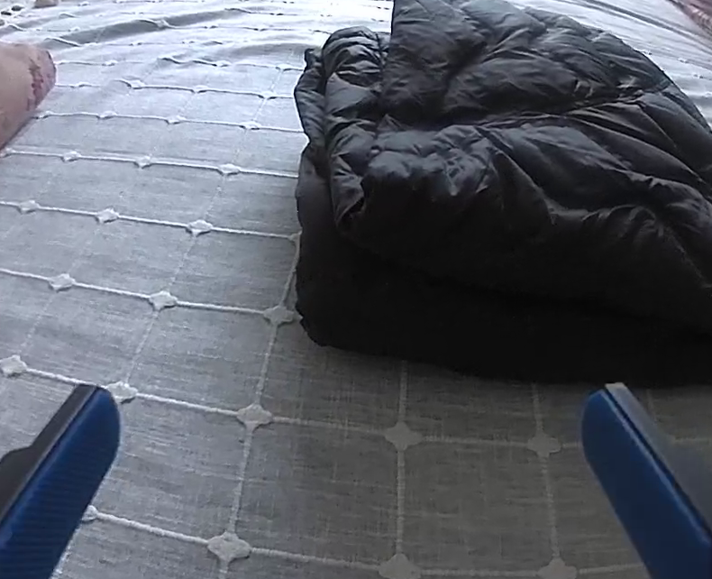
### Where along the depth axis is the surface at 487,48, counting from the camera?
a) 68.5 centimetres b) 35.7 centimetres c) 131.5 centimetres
b

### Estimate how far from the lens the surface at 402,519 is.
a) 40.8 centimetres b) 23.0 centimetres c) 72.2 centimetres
b

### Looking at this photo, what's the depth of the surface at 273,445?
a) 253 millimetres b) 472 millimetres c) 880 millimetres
a

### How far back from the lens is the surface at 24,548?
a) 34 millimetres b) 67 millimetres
b

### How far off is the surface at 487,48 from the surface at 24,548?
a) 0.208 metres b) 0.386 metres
b

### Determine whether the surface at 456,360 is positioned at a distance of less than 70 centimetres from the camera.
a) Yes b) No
a

